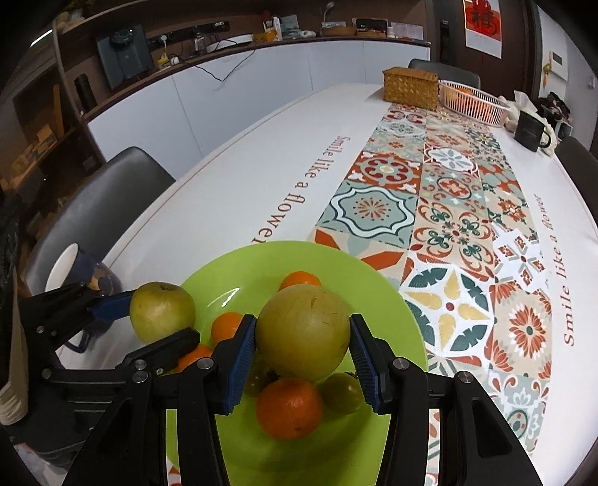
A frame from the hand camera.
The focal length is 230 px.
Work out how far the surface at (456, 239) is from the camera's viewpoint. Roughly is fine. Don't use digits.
twenty centimetres
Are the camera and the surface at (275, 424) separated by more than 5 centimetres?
yes
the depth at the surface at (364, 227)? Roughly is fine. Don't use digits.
twenty-three centimetres
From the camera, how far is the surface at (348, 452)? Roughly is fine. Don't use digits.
ten centimetres
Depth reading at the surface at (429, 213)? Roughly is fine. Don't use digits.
twenty-three centimetres
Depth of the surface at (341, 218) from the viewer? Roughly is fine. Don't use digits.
twenty-four centimetres
